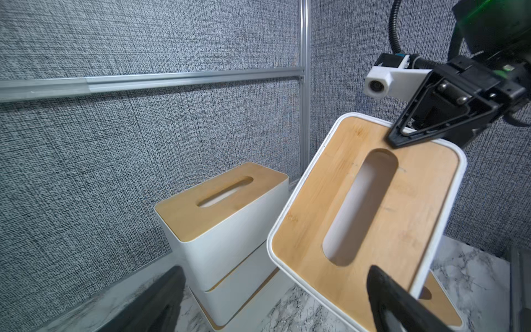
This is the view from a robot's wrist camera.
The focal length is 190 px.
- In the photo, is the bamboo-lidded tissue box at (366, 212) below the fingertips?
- no
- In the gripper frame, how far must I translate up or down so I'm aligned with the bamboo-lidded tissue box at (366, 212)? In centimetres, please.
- down: 3.7 cm
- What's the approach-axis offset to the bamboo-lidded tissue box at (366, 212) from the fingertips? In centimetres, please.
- 9.2 cm
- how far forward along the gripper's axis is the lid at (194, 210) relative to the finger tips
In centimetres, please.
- 16.1 cm
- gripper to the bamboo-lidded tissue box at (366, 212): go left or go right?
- right
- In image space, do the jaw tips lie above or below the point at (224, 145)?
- below
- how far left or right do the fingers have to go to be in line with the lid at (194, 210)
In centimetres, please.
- left: 11.6 cm
